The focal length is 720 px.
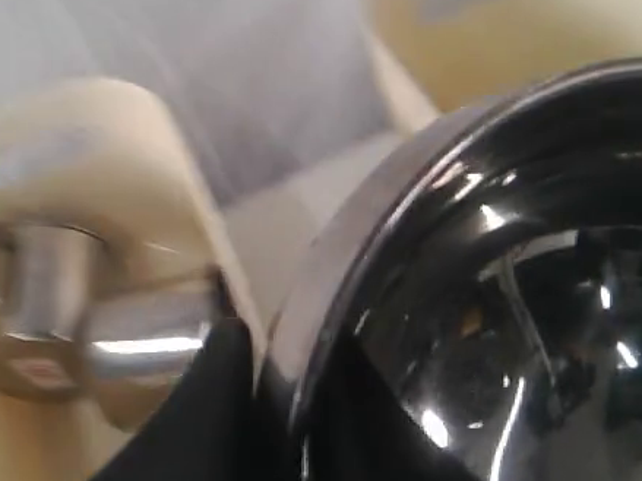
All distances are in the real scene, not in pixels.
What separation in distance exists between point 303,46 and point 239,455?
48.8 centimetres

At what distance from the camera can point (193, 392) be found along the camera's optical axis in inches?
3.60

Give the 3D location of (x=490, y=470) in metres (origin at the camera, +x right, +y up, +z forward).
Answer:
(0.032, -0.044, 0.146)

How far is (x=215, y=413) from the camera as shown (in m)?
0.09

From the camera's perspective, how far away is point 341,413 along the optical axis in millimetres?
89

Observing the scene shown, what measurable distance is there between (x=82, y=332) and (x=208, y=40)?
223 millimetres

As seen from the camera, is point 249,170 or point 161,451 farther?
point 249,170

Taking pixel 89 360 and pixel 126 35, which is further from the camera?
pixel 126 35

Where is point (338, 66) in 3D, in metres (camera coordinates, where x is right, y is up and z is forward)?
(0.014, 0.140, 0.574)

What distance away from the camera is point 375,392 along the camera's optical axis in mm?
94

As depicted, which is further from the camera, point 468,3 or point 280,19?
point 280,19

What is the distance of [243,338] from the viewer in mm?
109

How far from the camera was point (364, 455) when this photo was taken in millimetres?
80

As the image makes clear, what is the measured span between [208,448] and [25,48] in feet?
1.43

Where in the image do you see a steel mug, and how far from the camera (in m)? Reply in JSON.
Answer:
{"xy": [47, 300], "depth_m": 0.436}

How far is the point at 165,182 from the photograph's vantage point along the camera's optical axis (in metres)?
0.47

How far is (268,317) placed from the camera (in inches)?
18.67

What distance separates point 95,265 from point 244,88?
181mm
